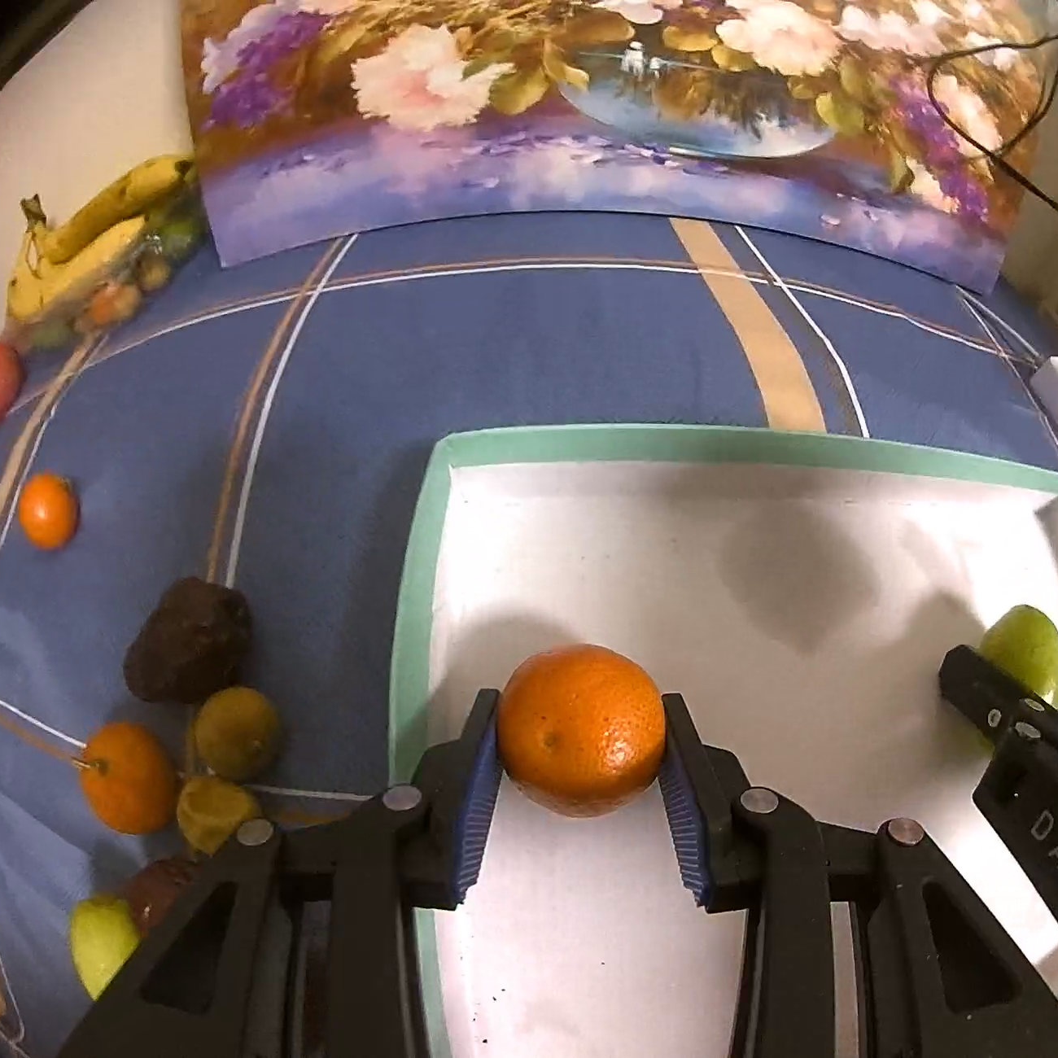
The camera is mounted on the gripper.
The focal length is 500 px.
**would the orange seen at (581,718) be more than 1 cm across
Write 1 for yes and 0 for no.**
1

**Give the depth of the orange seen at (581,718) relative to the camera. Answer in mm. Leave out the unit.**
95

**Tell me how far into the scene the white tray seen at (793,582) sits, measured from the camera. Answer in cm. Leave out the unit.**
14.6

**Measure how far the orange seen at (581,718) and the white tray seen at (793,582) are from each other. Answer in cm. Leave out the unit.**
8.8

